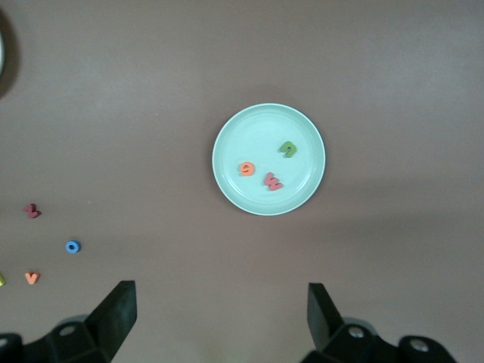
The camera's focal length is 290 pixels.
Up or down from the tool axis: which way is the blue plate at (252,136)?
up
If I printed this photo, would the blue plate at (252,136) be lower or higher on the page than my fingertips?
higher
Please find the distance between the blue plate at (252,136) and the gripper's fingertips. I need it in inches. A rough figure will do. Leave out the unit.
15
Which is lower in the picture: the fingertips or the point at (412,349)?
the point at (412,349)
